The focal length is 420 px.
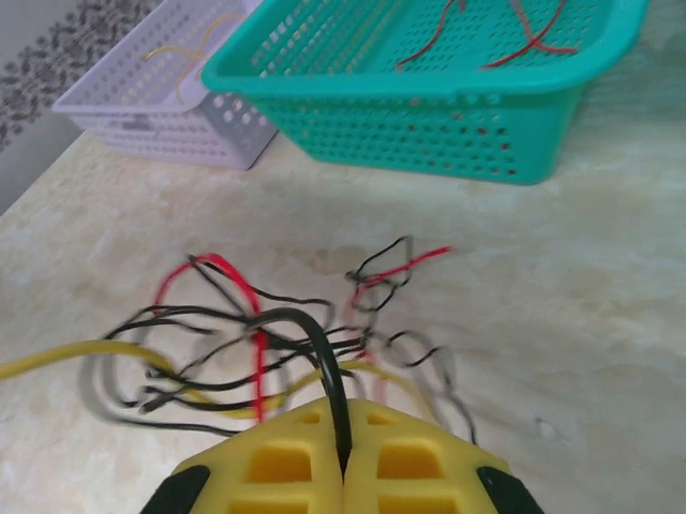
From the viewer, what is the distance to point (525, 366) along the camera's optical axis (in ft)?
0.686

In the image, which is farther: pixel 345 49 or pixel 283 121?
pixel 345 49

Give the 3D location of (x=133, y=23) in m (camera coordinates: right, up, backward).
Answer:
(-0.351, 0.400, -0.698)

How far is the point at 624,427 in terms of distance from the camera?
0.592ft

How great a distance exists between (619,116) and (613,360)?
17.1 centimetres

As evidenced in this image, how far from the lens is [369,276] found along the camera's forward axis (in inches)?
10.84

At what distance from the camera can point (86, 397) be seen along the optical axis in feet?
1.000

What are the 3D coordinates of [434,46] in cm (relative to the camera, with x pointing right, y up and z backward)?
(8.5, 20.1, -39.1)

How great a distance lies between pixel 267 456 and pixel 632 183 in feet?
0.864

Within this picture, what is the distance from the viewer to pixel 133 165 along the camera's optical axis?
0.488m

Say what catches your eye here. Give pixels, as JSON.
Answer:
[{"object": "black cable", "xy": [330, 369]}]

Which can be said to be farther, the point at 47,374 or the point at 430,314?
the point at 47,374

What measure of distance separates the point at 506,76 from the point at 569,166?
119 millimetres

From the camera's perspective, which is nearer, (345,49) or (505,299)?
(505,299)

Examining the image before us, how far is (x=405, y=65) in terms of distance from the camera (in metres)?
0.391

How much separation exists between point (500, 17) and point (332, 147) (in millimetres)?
216

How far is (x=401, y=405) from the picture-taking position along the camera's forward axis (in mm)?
221

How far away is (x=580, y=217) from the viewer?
244 millimetres
